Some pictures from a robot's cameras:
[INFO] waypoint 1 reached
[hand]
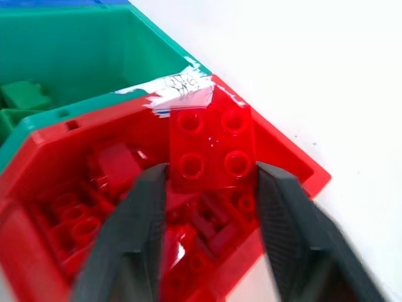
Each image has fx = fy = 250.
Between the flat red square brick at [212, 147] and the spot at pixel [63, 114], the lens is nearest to the flat red square brick at [212, 147].
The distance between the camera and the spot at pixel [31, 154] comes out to 12.3 centimeters.
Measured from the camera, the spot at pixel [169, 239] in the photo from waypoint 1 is 14.2 centimeters away.
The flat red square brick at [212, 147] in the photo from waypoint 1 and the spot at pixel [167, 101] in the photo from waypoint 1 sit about 9.2 centimeters from each other.
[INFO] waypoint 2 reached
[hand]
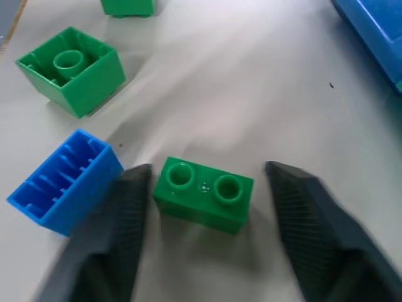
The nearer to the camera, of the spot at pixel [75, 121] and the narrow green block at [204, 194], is the narrow green block at [204, 194].
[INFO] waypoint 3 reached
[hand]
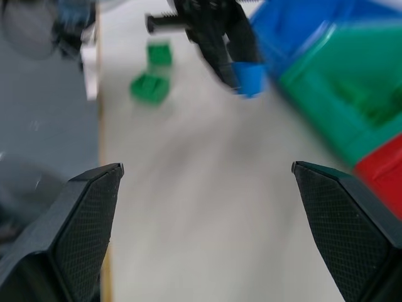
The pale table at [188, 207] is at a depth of 19.3 centimeters.
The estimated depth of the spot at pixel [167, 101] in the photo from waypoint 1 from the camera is 17.4 centimeters.
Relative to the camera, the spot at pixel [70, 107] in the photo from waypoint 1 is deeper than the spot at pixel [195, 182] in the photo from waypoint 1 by 5.1 centimeters.
